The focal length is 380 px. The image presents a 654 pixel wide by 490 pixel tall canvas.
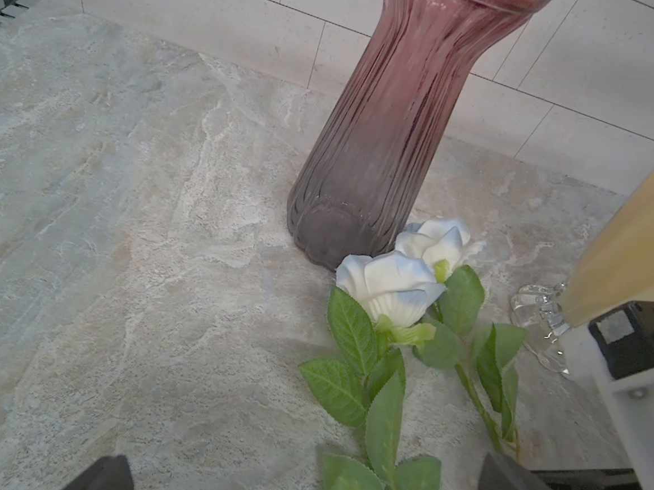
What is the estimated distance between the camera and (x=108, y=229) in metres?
0.281

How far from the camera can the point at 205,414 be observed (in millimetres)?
226

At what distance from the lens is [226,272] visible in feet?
0.954

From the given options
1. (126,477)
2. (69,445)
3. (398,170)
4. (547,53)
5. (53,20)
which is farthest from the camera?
(547,53)

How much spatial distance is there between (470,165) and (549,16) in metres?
0.176

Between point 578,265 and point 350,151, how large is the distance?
21.0 centimetres

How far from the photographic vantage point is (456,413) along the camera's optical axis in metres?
0.278

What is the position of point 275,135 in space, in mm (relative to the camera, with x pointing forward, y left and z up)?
(413, 58, 112)

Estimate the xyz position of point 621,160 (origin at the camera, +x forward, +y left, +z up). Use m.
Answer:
(0.571, -0.424, 0.114)

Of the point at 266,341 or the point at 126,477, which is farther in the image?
the point at 266,341

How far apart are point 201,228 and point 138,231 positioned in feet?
0.156

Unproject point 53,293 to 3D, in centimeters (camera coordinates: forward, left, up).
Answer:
(24.0, 18.1, -3.0)

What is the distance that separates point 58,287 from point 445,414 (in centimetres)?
28.0

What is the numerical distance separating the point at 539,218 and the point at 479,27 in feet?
1.111

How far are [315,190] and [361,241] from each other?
0.170 ft

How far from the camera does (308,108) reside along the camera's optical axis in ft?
1.523

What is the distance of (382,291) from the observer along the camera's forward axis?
264mm

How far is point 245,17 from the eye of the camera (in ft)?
1.511

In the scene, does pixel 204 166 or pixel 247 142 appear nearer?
pixel 204 166

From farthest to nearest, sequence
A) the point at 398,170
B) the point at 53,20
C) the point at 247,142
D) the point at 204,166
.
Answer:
the point at 53,20 > the point at 247,142 > the point at 204,166 > the point at 398,170

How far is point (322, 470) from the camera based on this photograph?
0.750 feet

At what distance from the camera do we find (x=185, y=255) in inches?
11.32

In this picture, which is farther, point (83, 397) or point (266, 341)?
point (266, 341)
